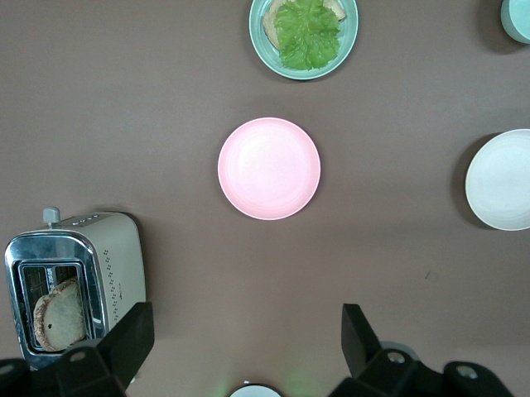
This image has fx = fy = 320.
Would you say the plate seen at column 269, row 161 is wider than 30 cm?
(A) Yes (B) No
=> B
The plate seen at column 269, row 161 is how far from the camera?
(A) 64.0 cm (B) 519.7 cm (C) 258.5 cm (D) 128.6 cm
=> A
